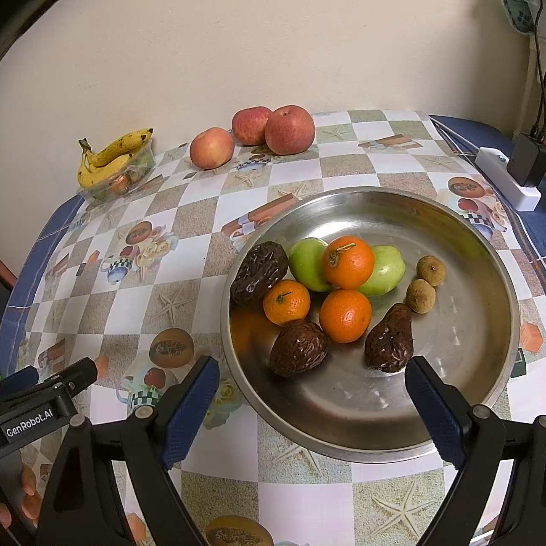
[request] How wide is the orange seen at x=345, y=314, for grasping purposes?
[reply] 1.4 inches.
